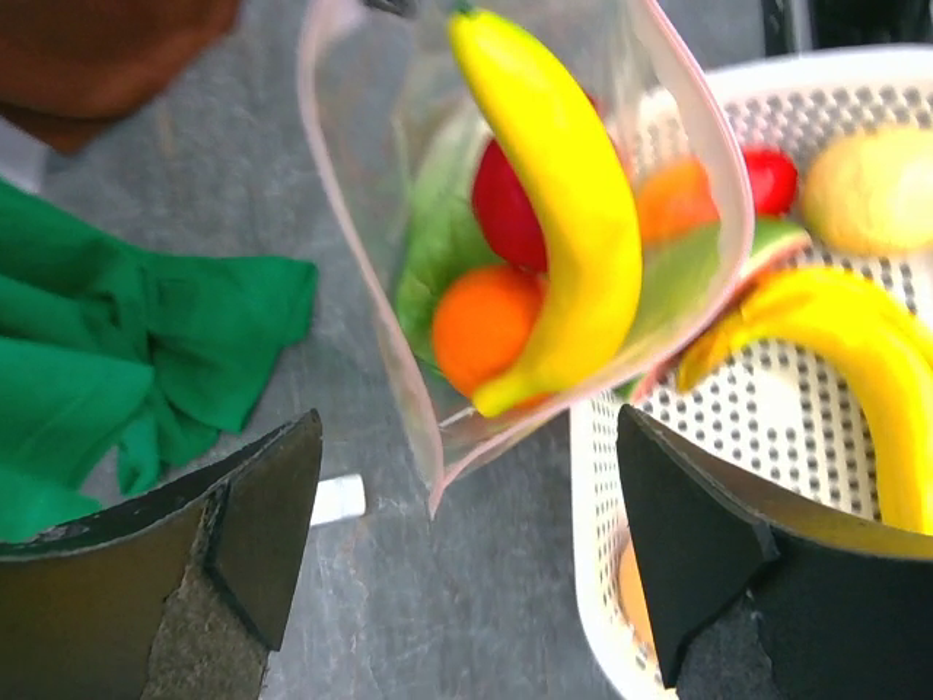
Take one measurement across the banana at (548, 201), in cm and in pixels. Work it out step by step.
Actual size ≈ 13.2 cm
Endpoints: (538, 41), (560, 390)
Size in pixels = √((560 − 538)² + (390 − 41)²) = 350 px
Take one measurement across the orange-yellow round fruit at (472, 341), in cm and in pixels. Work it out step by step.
Actual size ≈ 6.5 cm
Endpoints: (451, 384), (510, 268)
Size in pixels = √((510 − 451)² + (384 − 268)²) = 130 px
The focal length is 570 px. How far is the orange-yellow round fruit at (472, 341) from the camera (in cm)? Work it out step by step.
Depth = focal length × actual size / size in pixels = 570 × 6.5 / 130 = 28.5 cm
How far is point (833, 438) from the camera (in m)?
0.348
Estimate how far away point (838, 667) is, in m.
0.061
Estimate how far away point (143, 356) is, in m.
0.456
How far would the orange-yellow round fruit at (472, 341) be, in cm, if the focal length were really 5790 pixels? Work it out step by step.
Depth = focal length × actual size / size in pixels = 5790 × 6.5 / 130 = 289.5 cm
